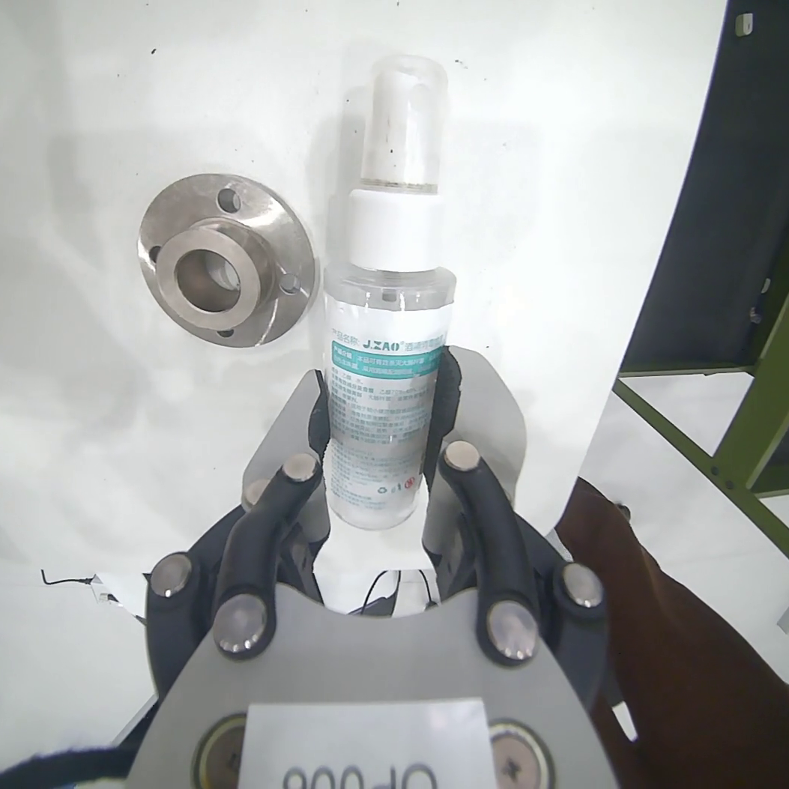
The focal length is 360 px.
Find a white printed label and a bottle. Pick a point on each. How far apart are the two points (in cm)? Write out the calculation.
White printed label: at (384, 356), depth: about 9.9 cm
Bottle: at (390, 298), depth: about 9.1 cm
Offset in the image plane: about 1.4 cm
Depth offset = 9.9 - 9.1 = 0.8 cm
Total distance = sqrt(offset in the image plane^2 + depth offset^2) = sqrt(1.4^2 + 0.8^2) = 1.6 cm
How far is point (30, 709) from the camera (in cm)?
159.9
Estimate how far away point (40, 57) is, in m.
0.091
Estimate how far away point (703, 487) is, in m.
1.057
